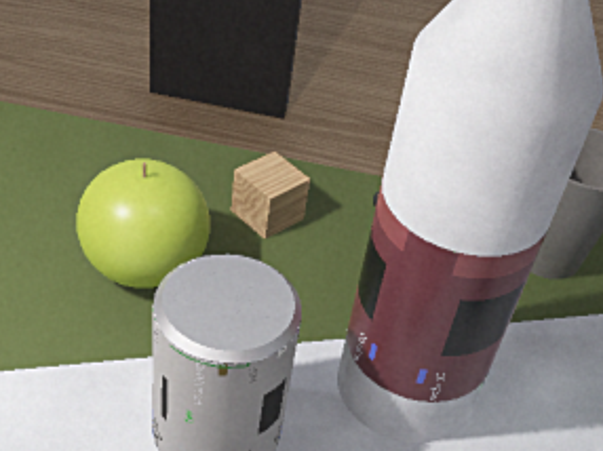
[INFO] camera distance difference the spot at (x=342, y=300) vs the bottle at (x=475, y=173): 21 cm
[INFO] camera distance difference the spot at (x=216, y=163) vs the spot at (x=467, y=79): 33 cm
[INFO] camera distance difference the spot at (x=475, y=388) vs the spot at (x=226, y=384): 8 cm
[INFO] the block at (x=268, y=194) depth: 64 cm
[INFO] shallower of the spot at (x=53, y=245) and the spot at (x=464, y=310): the spot at (x=464, y=310)
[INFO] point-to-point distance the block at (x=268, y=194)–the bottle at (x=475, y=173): 25 cm
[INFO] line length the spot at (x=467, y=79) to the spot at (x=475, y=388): 21 cm
